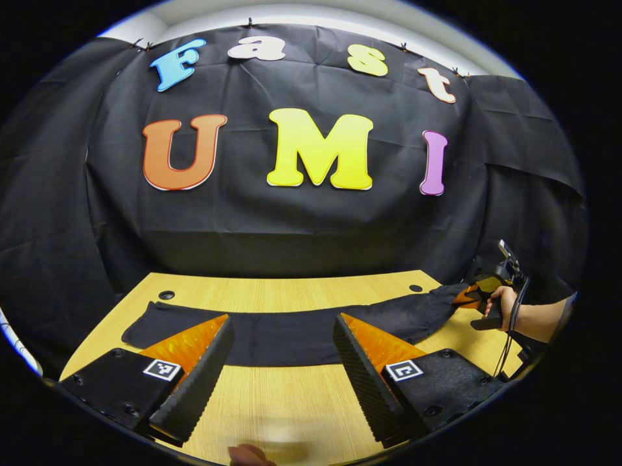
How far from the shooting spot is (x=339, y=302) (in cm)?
58.7

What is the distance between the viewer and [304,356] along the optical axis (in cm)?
35.3

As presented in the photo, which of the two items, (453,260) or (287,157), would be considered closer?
(287,157)

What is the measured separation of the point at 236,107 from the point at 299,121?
209 millimetres

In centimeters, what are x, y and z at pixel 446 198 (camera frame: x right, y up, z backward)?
(57.3, 16.5, -72.6)

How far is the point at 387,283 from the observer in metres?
0.729

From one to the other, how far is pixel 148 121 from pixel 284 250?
0.727 m

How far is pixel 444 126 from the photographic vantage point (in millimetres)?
615

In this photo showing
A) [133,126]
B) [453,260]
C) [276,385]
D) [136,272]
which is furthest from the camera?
[453,260]

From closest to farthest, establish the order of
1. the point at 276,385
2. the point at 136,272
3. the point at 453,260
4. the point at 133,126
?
1. the point at 276,385
2. the point at 133,126
3. the point at 136,272
4. the point at 453,260

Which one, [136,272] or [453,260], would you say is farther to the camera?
[453,260]

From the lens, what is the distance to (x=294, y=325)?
46.0 cm

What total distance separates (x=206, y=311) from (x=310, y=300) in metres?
0.299

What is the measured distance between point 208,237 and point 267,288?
26.3 centimetres

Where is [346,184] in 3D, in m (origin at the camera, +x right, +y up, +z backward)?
(0.116, 0.176, -0.637)

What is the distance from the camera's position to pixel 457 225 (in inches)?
30.67

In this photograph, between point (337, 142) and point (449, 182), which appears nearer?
point (337, 142)

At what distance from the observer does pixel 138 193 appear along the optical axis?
1.664 feet

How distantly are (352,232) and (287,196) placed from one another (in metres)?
0.256

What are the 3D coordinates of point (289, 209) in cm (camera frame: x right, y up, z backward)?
(-6.5, 8.2, -62.3)

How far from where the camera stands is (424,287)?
0.703 m

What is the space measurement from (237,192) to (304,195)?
20.4 cm

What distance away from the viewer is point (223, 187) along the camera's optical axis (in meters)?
0.565
